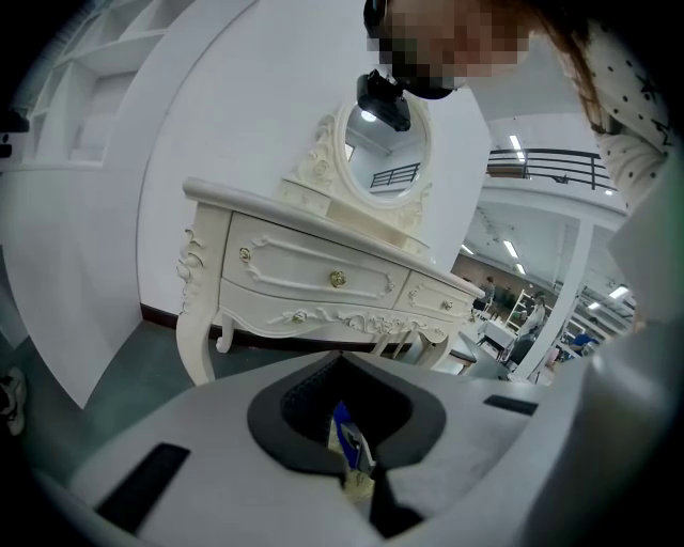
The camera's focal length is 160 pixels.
1. The dressing table @ <322, 280> — depth? Reply in plain English.
Roughly 292 mm.
2. Pick the nearer of pixel <446, 313> and pixel <254, 231>. Reply in plain English.
Pixel <254, 231>, I think.
3. depth of pixel <490, 269>
Reply in plain English.
4669 mm, roughly.
4. how far away is pixel <406, 277> from the camera in this shot
Reply in plain English.
Looks like 393 mm.
5. Length of the straight line joining the dressing table @ <322, 280> and pixel <446, 313>? Reply in plain English.
450 mm or so.
6. Which object lies further away from the lens, pixel <351, 307> or pixel <238, 228>? Reply in plain English.
Pixel <351, 307>, it's more distant.
